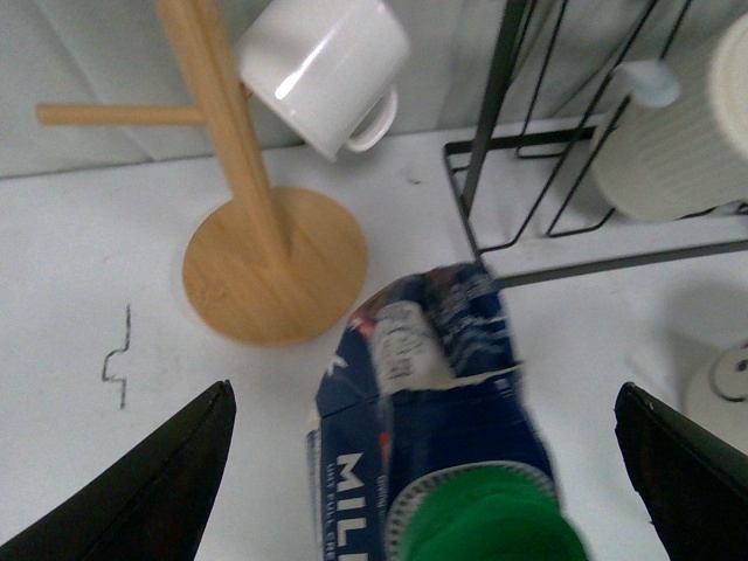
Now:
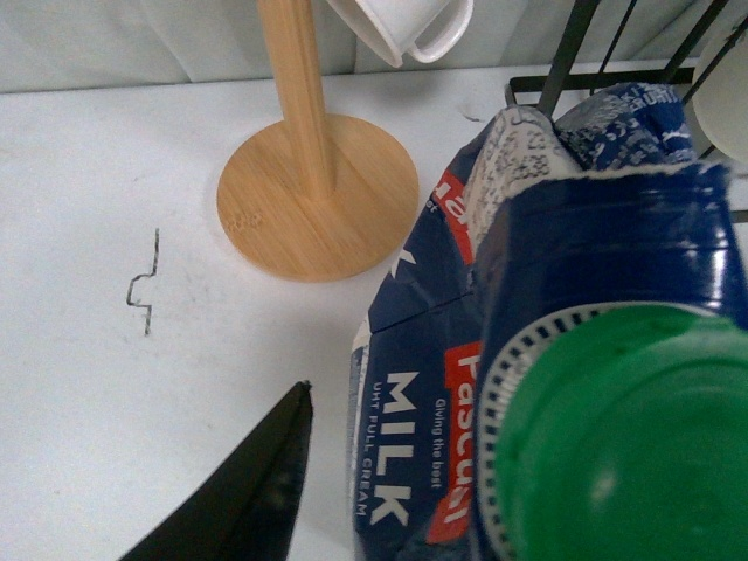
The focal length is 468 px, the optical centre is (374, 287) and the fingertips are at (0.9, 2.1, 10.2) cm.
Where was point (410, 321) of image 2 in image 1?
[350, 409]
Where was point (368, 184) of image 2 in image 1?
[320, 252]
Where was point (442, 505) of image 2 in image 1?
out of view
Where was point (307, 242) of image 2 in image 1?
[267, 310]
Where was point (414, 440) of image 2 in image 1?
[365, 512]
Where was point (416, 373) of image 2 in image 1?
[360, 454]
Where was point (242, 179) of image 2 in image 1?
[205, 254]
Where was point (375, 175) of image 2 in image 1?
[327, 244]
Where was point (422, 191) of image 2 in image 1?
[372, 254]
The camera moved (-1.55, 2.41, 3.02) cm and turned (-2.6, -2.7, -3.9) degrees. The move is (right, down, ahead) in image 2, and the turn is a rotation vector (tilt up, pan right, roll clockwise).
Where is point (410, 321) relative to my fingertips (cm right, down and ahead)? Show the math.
Match in image 1: (350, 409)
Lens distortion: small
With the camera's turn undone = (350, 409) rotated by (2.6, 2.7, 3.9) degrees = (365, 385)
Shift in y = 385 - 321 = 64 px
Pixels from centre = 385 - 287 = 98 px
Depth = (focal length * move down - pixels from centre * move ahead) / shift = (468 * 2.41 - 98 * 3.02) / 64 = (1127.88 - 295.96) / 64 = 831.92 / 64 = 13.0 cm
Right of the camera = (x - centre x) * depth / focal length = (410 - 374) * 13.0 / 468 = 1.0 cm
Down from the camera = (y - centre y) * depth / focal length = (321 - 287) * 13.0 / 468 = 0.9 cm
Offset = (right, down, depth) - fingertips = (1.0, 0.9, 13.0) - (0.9, 2.1, 10.2) = (0.1, -1.2, 2.8) cm
Between the fingers? no
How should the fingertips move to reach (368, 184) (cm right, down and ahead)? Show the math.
Match in image 1: (320, 252)
Lens distortion: small
With the camera's turn undone = (320, 252) rotated by (2.6, 2.7, 3.9) degrees = (345, 228)
Shift in y = 228 - 184 = 44 px
Pixels from centre = 228 - 287 = -59 px
Depth = (focal length * move down - pixels from centre * move ahead) / shift = (468 * 2.41 - (-59) * 3.02) / 44 = (1127.88 - (-178.18)) / 44 = 1306.06 / 44 = 29.7 cm
Right of the camera = (x - centre x) * depth / focal length = (368 - 374) * 29.7 / 468 = -0.4 cm
Down from the camera = (y - centre y) * depth / focal length = (184 - 287) * 29.7 / 468 = -6.5 cm
Offset = (right, down, depth) - fingertips = (-0.4, -6.5, 29.7) - (0.9, 2.1, 10.2) = (-1.3, -8.6, 19.5) cm
Between the fingers? no
